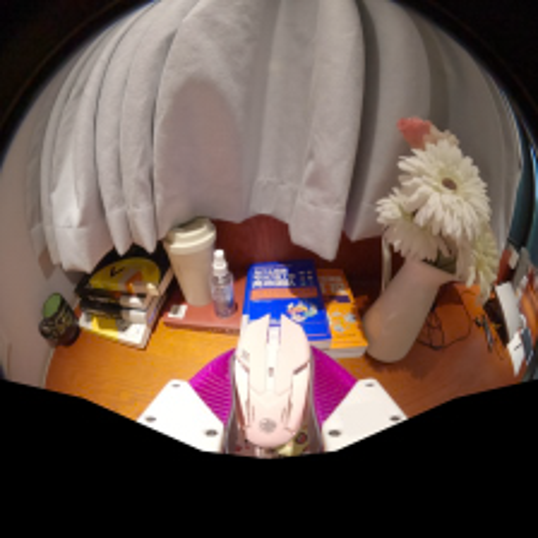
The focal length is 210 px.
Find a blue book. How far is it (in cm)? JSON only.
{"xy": [289, 296], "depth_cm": 38.9}
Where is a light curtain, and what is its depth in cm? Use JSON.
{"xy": [241, 121], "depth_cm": 23.0}
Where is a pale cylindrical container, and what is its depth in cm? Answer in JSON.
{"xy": [190, 260], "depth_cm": 31.6}
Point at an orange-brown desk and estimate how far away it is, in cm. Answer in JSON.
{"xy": [145, 366], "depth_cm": 29.8}
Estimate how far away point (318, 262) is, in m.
0.477
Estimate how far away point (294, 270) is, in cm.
44.6
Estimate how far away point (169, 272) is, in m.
0.370
